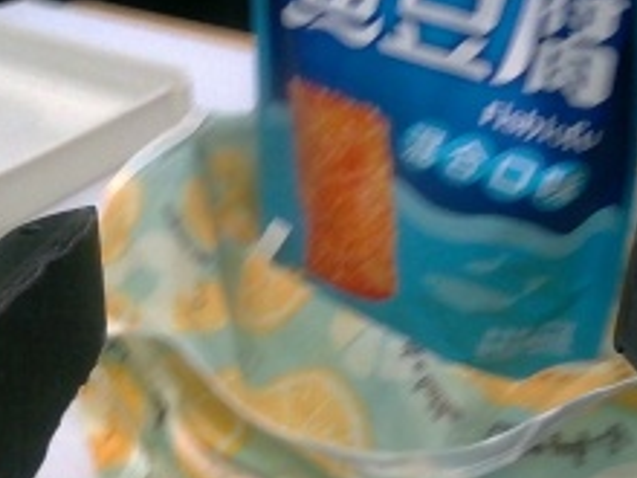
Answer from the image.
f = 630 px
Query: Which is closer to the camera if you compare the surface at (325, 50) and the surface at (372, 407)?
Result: The surface at (372, 407)
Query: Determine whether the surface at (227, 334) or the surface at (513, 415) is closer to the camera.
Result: The surface at (513, 415)
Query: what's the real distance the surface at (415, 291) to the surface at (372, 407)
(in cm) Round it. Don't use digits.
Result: Seven centimetres
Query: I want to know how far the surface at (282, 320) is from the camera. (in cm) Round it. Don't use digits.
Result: Twenty-one centimetres
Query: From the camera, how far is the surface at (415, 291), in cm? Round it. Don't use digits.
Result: Twenty-three centimetres
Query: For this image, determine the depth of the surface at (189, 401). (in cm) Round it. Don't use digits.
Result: Twenty-one centimetres
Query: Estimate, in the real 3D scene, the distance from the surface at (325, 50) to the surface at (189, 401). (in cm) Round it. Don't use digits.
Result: Thirteen centimetres
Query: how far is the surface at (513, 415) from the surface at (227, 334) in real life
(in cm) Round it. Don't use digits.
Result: Nine centimetres
